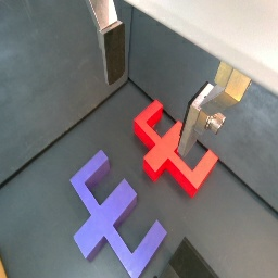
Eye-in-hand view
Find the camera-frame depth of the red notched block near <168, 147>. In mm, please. 315 millimetres
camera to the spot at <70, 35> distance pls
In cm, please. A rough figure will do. 35 centimetres
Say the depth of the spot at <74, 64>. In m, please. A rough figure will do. 0.36 metres
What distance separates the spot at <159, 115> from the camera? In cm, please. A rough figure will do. 37 centimetres
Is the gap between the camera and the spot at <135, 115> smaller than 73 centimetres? yes
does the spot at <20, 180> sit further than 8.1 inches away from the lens yes
